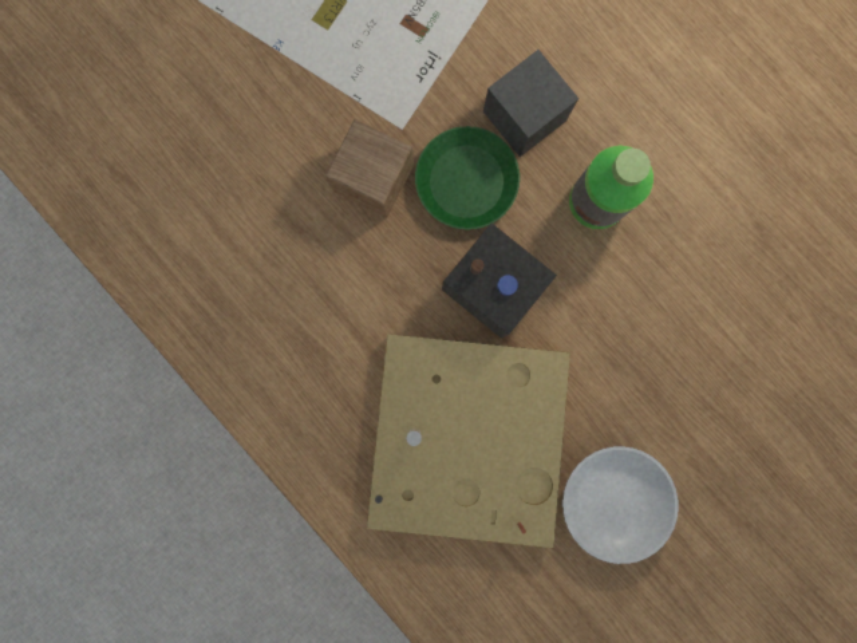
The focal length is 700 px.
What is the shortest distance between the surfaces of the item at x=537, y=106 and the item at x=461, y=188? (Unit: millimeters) Approx. 6 millimetres
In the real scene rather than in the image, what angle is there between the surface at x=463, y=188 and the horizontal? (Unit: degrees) Approx. 0 deg
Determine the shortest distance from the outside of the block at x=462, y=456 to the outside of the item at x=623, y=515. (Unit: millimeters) Approx. 5 millimetres
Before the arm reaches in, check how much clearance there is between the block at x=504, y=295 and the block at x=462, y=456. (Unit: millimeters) Approx. 8 millimetres
